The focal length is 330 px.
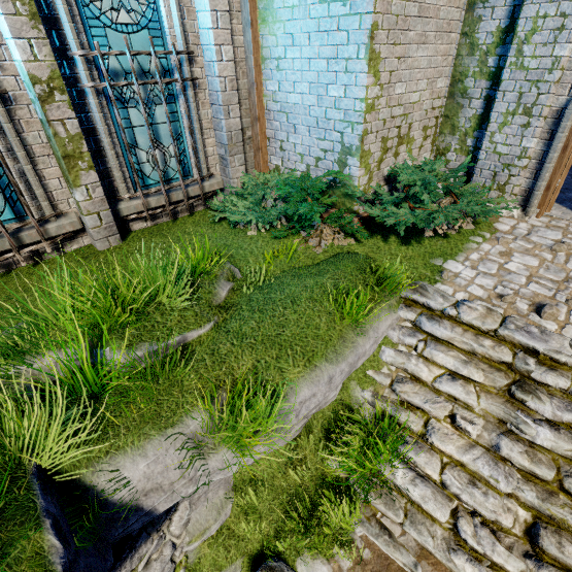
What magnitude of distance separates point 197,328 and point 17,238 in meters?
3.64

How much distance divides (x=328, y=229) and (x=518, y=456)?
4687 mm

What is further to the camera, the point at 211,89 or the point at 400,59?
the point at 211,89

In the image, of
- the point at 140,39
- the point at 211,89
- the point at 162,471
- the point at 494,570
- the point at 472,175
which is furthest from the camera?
the point at 472,175

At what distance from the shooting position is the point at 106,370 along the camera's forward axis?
12.8ft

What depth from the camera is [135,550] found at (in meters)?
3.70

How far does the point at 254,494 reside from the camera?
177 inches

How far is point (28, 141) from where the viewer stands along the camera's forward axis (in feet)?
17.3

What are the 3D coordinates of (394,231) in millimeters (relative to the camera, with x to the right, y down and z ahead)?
(2286, -1148, 6823)

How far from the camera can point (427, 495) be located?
13.8 ft

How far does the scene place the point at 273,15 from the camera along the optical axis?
6251mm

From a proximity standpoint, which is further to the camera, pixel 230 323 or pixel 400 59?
pixel 400 59

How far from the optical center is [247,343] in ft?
14.0

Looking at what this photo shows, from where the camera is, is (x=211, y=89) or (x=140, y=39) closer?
(x=140, y=39)

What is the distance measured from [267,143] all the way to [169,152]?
7.53 ft

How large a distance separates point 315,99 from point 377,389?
5.40 metres

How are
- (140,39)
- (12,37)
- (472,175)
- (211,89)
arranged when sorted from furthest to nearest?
(472,175)
(211,89)
(140,39)
(12,37)

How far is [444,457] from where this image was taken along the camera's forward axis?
442 cm

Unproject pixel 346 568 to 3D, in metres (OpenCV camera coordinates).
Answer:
(0.76, 3.48, 4.04)

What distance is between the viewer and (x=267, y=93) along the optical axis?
720cm

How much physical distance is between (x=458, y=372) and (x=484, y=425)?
0.74 metres

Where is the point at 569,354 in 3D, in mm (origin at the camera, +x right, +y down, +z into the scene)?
(3823, 915, 4266)

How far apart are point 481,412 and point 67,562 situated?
187 inches
